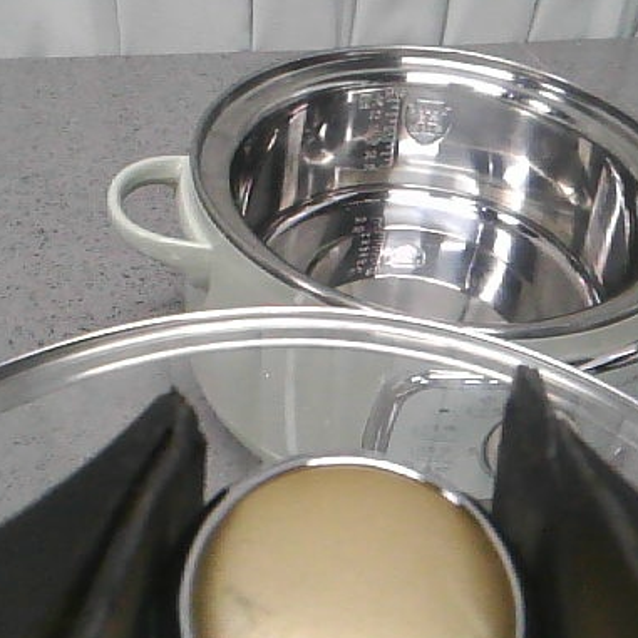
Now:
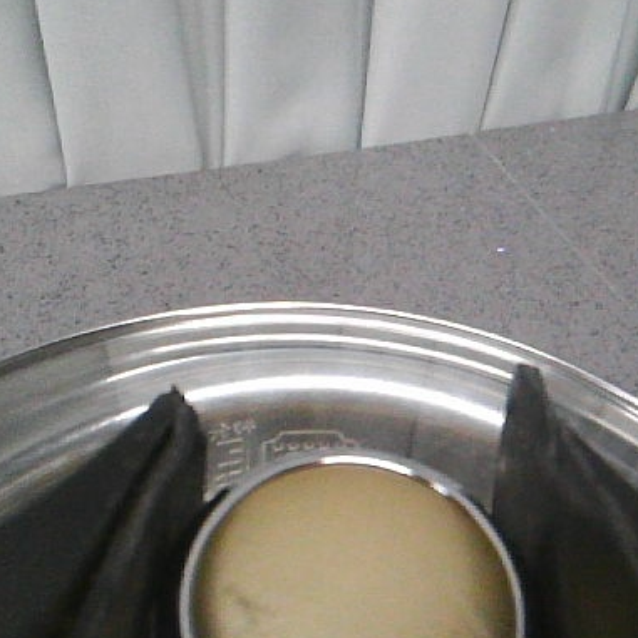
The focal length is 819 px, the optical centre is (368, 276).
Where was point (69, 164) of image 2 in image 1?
[255, 35]
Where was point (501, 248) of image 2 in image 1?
hidden
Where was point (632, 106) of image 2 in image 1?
out of view
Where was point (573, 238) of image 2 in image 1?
hidden
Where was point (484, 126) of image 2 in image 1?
[530, 38]
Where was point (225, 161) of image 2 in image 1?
[351, 45]
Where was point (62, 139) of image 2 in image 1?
[254, 16]
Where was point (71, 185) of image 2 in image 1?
[253, 49]
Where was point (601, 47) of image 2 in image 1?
out of view
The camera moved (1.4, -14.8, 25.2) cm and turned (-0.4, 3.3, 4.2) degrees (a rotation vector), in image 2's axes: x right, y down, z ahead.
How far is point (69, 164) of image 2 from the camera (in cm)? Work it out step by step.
Same point in image 1: (255, 35)
Lens distortion: small
With the camera's turn undone = (255, 35) rotated by (0.4, -3.3, -4.2) degrees = (188, 37)
Shift in y = 37 − 164 = -127 px
Pixels from centre = 37 − 276 = -239 px
Depth = (focal length × move down − pixels from centre × move ahead) / shift = (819 × (-14.8) − (-239) × 25.2) / (-127) = (-12121.2 − (-6022.8)) / (-127) = -6098.4 / (-127) = 48.0 cm
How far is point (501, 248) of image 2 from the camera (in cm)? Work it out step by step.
Same point in image 1: hidden, so can't triangulate
Depth by eye ≈ 48.7 cm
